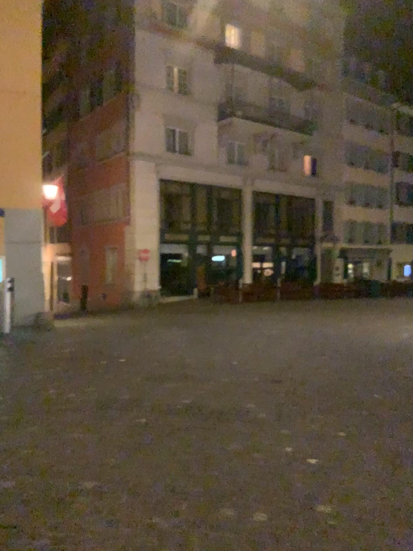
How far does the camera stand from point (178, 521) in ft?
9.23

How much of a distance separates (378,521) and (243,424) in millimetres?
1686

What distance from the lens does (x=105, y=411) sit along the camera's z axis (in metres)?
4.72

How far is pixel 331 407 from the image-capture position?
4824mm

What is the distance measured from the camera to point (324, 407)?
15.8ft

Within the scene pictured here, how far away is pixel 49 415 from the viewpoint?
181 inches

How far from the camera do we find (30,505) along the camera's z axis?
2.98 m

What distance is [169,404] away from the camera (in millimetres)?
4891

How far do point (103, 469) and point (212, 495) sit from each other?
893 millimetres

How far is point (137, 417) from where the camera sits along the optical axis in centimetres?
454

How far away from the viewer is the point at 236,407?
483 centimetres

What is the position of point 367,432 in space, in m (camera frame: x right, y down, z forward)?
(1.47, 1.48, 4.20)

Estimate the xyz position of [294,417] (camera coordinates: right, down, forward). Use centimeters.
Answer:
(88, 146, 455)

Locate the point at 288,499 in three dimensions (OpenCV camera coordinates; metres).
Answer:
(0.55, 1.53, 3.09)

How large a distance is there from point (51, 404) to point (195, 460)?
6.65 ft
